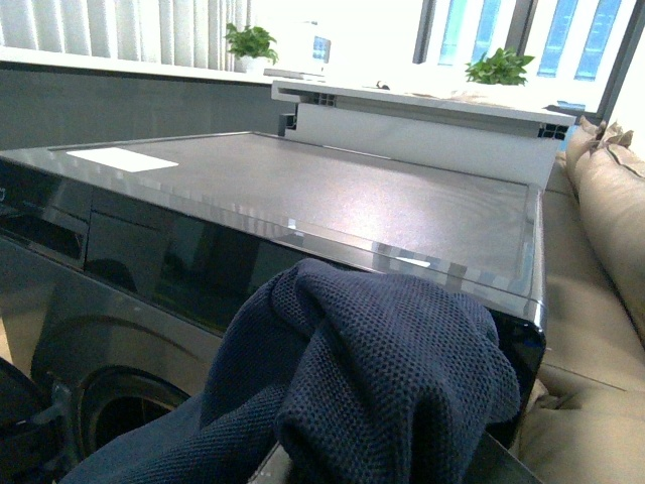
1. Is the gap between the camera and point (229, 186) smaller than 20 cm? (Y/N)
N
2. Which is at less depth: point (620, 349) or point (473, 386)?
point (473, 386)
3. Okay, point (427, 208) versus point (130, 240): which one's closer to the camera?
point (130, 240)
